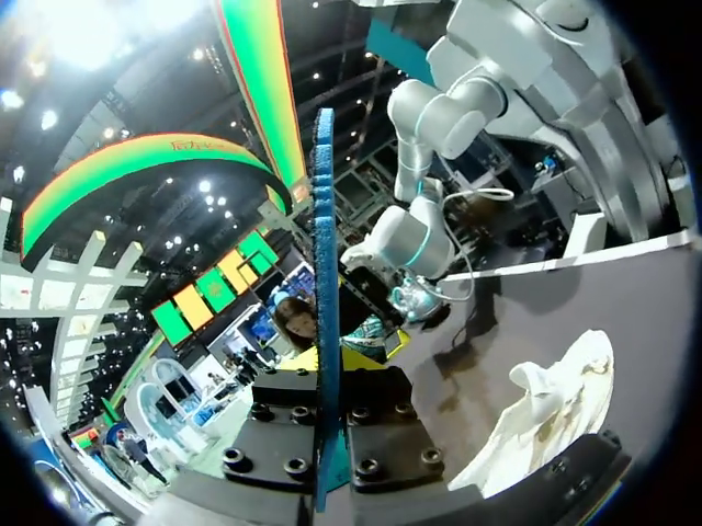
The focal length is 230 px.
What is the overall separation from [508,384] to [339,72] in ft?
20.557

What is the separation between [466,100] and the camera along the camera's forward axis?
0.347 m

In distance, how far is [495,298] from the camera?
1.790ft

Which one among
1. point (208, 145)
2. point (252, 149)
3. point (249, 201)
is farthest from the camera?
point (249, 201)

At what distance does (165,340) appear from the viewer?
17.298 ft

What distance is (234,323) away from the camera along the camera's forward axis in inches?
252.21

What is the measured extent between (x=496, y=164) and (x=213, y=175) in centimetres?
536.8

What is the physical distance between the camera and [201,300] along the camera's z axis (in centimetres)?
627.4

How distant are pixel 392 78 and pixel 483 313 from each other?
7219mm

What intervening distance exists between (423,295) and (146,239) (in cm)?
621.0

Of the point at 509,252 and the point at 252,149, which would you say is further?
the point at 252,149

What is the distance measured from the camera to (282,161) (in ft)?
17.507

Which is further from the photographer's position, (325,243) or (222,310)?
(222,310)

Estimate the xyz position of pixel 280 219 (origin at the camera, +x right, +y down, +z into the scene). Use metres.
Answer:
(-1.973, -1.327, 6.957)

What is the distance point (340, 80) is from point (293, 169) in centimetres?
273.0

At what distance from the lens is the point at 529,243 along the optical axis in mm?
1773

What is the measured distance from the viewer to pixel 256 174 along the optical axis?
5101 millimetres

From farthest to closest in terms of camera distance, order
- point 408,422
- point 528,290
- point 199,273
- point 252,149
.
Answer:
point 199,273 > point 252,149 > point 528,290 > point 408,422

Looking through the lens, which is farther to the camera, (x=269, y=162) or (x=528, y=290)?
(x=269, y=162)

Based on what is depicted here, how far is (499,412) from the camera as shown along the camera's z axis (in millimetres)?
251

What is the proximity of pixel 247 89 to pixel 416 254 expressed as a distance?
15.296 ft

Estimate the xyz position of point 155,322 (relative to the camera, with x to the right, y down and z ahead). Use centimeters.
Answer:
(-591.2, 189.4, 531.9)

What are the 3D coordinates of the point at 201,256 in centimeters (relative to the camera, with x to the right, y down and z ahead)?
(-441.8, -16.8, 624.4)
